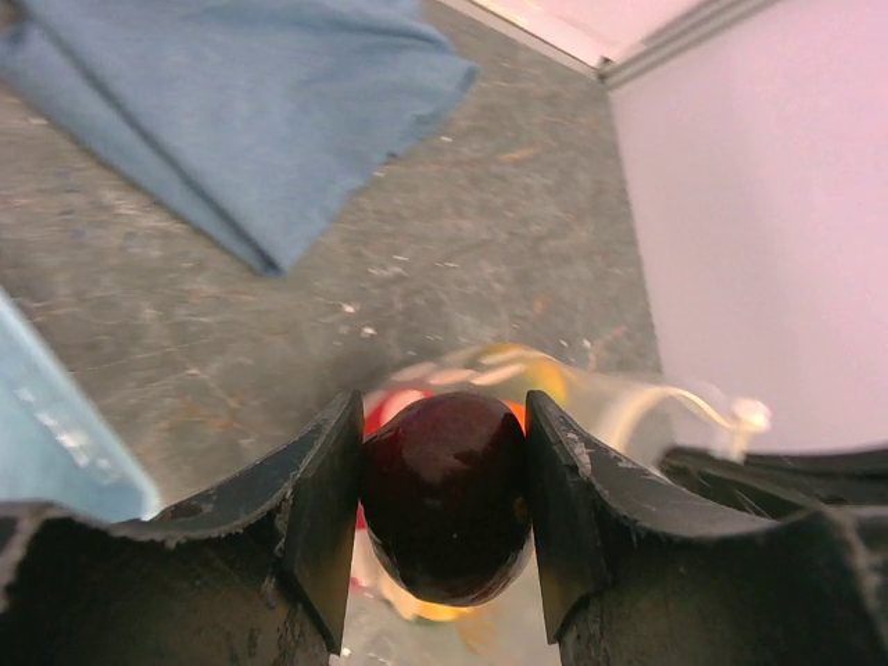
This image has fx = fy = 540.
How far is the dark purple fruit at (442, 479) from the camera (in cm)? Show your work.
Real size ≈ 4.7 cm
Edge pixels: (437, 396), (452, 606)
Apparent size = √((452 − 437)² + (606 − 396)²) = 211 px
Distance from the camera = focal length × real size / apparent size = 540 × 4.7 / 211 = 12.0 cm
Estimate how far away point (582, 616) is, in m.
0.08
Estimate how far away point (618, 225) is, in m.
0.76
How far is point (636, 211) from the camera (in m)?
0.81
